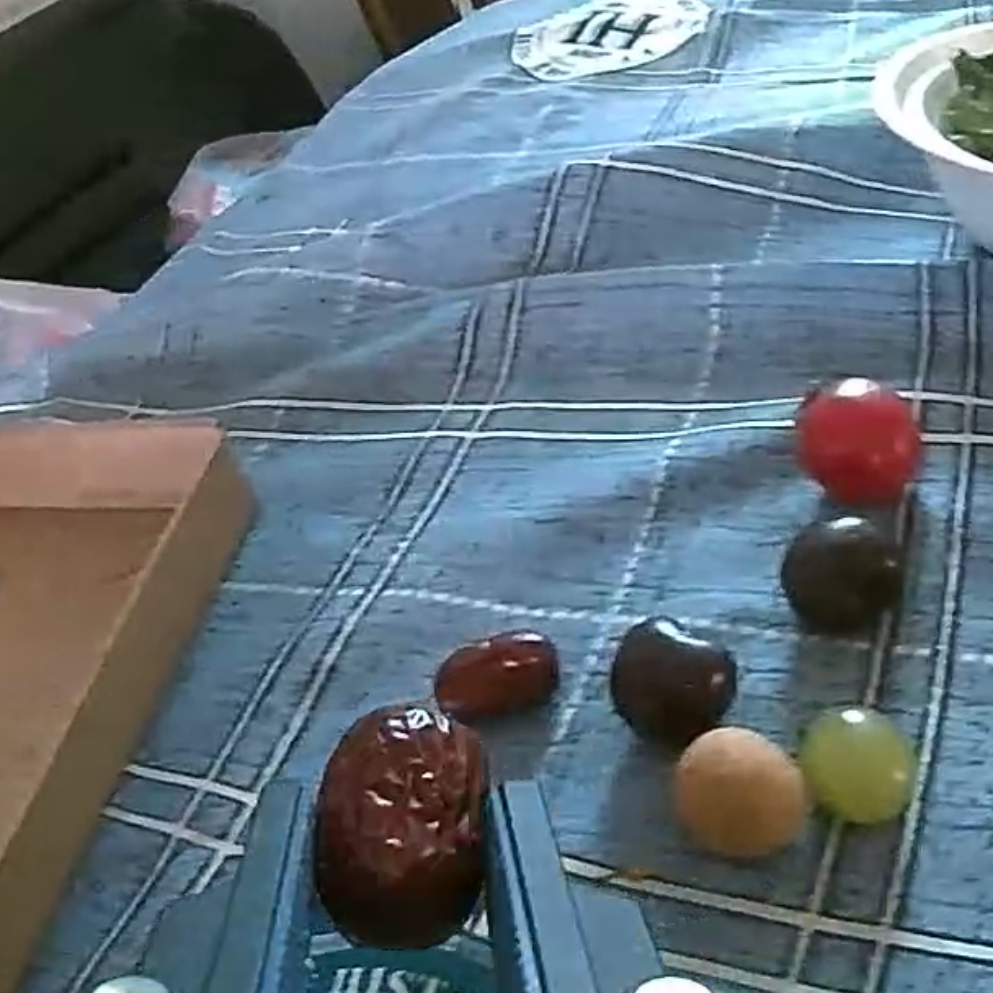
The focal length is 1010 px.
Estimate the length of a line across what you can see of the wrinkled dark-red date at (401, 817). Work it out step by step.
Actual span ≈ 3.1 cm
Edges: (397, 950), (405, 705)
Span in pixels = √((405 - 397)² + (950 - 705)²) = 245 px
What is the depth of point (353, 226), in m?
0.477
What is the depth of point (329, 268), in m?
0.403
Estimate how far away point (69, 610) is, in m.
0.333
